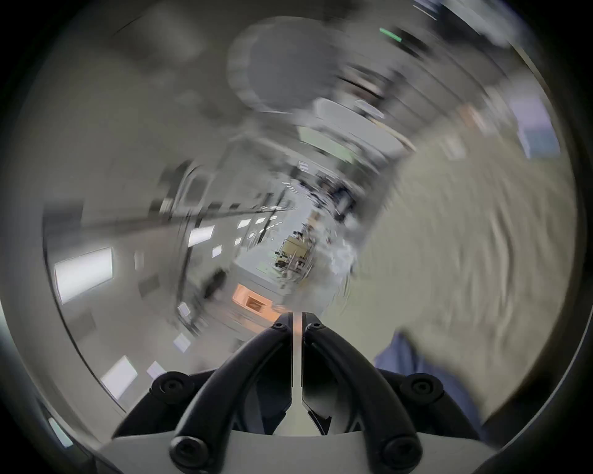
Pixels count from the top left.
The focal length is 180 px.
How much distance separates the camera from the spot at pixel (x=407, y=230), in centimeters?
60.8
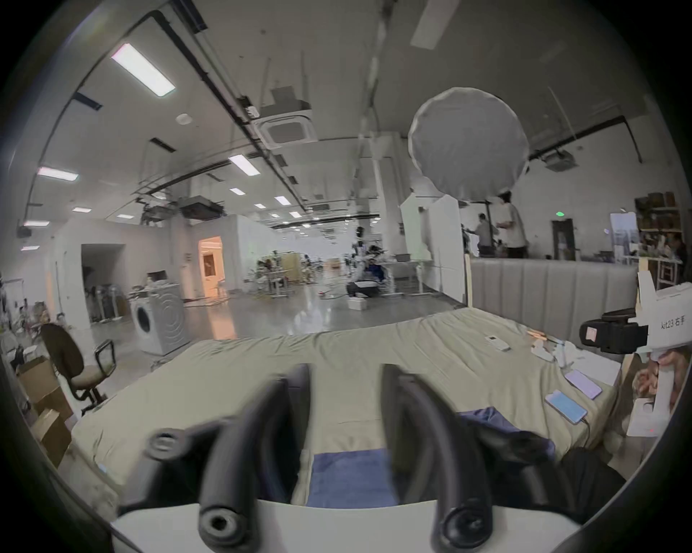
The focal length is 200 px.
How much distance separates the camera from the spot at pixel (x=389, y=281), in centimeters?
541.9
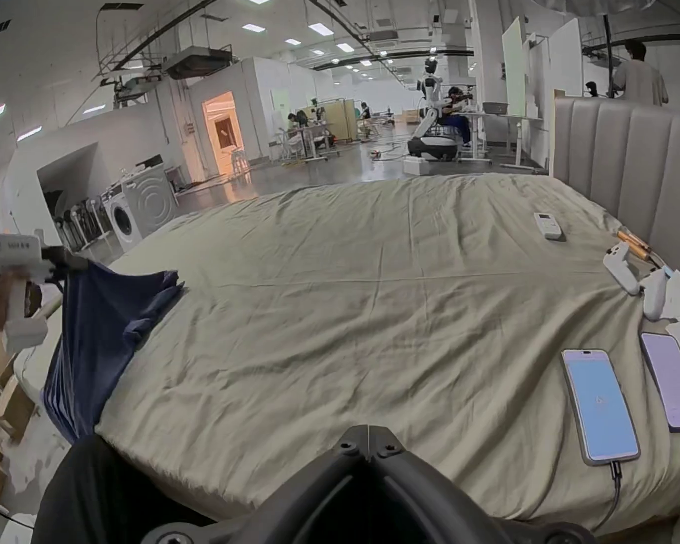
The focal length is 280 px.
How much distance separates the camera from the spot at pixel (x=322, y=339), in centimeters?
37.9
